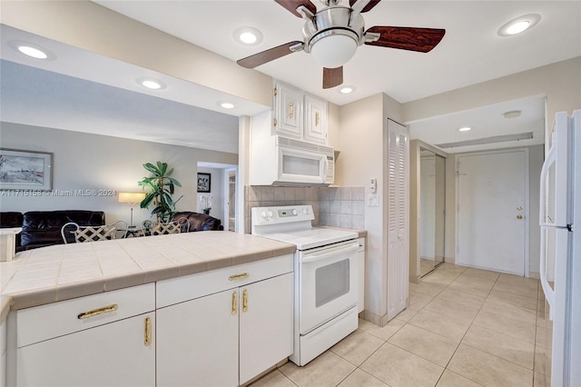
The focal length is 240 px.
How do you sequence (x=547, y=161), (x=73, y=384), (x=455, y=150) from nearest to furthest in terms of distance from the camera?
(x=73, y=384)
(x=547, y=161)
(x=455, y=150)

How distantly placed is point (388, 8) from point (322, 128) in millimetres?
1239

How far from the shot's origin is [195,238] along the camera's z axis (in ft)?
6.55

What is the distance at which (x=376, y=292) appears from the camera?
2369mm

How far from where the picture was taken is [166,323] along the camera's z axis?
1.19 m

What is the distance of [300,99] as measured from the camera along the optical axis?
228cm

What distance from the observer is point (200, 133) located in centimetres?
468

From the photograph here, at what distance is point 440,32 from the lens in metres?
1.05

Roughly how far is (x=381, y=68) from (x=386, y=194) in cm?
111

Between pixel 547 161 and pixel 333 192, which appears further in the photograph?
pixel 333 192

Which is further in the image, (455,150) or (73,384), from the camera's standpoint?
(455,150)

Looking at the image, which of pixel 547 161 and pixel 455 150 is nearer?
pixel 547 161

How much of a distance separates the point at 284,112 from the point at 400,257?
1896mm

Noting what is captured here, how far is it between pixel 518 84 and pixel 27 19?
124 inches

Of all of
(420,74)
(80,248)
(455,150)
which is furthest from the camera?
(455,150)

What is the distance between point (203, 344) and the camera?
4.31 ft

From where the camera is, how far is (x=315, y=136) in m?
2.42

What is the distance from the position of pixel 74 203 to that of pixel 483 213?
7.34 meters

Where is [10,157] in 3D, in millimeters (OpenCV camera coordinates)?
(-4714, -604, 4117)

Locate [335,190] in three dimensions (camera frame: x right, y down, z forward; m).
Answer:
(0.51, -0.04, 2.77)

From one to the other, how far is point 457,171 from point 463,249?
4.50 feet

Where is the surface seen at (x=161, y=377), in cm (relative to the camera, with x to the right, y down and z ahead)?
(-62, 88, 118)

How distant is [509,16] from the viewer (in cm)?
136
